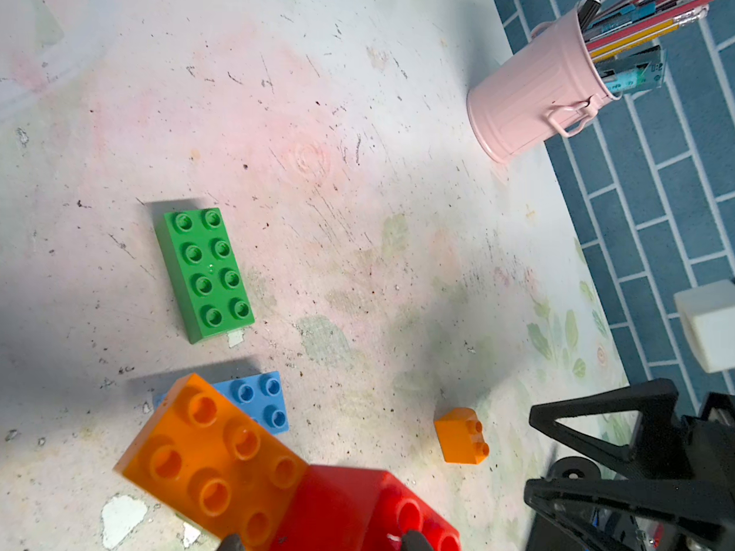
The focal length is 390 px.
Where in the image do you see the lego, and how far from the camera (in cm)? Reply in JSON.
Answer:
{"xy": [204, 274], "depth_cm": 19.8}

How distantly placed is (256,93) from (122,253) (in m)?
0.15

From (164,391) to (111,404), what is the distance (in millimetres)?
25

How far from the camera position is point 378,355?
0.29 m

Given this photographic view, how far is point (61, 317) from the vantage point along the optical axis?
0.547ft

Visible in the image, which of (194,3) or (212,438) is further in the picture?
(194,3)

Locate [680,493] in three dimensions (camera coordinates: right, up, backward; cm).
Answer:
(14.5, -9.6, -19.4)

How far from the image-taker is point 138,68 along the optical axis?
0.745 feet

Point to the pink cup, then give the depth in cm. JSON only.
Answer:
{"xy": [533, 101], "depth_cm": 43.4}

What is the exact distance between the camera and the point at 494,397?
0.37 meters

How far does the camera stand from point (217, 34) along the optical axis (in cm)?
27.1

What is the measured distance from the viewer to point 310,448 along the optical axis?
0.764 ft

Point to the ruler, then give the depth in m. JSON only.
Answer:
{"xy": [637, 73], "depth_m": 0.432}

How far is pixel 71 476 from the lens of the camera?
0.15 meters

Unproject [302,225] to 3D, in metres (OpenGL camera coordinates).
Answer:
(-0.047, 0.031, -0.276)

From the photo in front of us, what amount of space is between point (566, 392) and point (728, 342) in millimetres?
312

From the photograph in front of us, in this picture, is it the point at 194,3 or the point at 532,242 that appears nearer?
the point at 194,3

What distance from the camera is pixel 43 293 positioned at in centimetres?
16.5

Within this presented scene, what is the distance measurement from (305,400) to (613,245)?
0.57 m
